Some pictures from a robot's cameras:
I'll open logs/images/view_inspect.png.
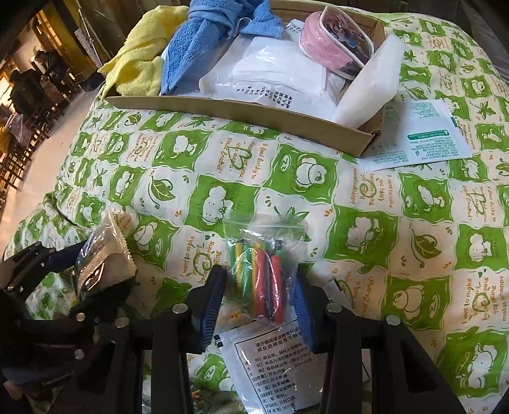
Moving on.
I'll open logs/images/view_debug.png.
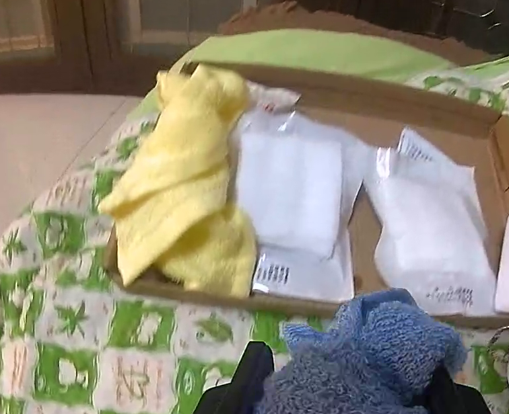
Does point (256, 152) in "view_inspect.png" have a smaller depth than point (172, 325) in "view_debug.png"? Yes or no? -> Yes
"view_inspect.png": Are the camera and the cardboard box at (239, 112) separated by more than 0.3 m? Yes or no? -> No
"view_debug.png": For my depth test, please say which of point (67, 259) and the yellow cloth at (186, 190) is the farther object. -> Point (67, 259)
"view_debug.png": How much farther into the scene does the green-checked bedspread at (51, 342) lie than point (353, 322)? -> 0.132 m
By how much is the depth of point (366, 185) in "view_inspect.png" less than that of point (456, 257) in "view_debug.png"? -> 0.122 m
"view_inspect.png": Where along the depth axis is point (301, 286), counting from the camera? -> 0.095 m
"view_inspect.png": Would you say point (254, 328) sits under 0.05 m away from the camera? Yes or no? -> No
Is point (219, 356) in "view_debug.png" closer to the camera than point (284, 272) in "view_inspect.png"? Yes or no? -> No
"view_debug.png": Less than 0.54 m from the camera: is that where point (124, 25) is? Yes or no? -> No
